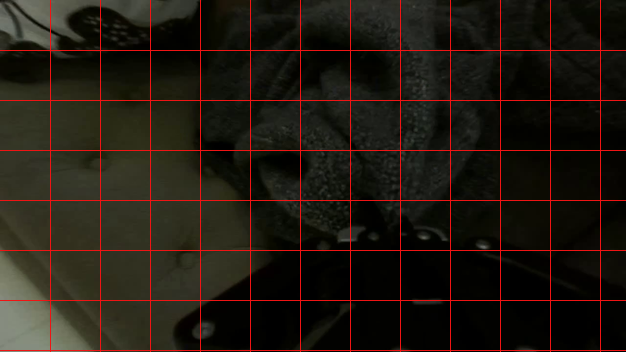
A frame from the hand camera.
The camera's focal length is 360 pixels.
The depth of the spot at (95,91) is 46.9 cm.
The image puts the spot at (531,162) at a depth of 40.9 cm.
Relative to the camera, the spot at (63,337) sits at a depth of 41.0 cm.
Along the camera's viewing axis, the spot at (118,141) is 44.3 cm out.
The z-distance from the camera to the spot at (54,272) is 37.0 cm.
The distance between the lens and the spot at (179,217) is 42.0 cm.
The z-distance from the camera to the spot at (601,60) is 34.0 cm.
